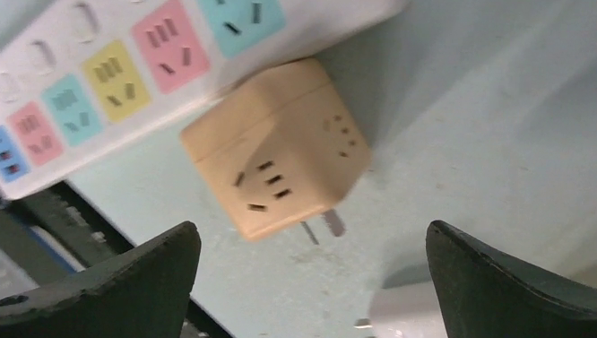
How much distance separates the camera from the spot at pixel (577,63)?
A: 145 mm B: 101 mm
A
Guess how far the spot at pixel (251,47) is from the lens.
A: 89 mm B: 48 mm C: 165 mm
C
i need the depth for the spot at pixel (352,62)
A: 92 mm B: 47 mm C: 180 mm D: 24 mm
C
Depth of the spot at pixel (41,333) from the viewer?
A: 45 mm B: 31 mm C: 67 mm D: 98 mm
C
From the camera's point of view, which is nearer: the spot at pixel (403,302) or the spot at pixel (61,264)?
A: the spot at pixel (61,264) B: the spot at pixel (403,302)
B
what is distance of the spot at pixel (526,99) to the camera
A: 266 mm B: 156 mm
B
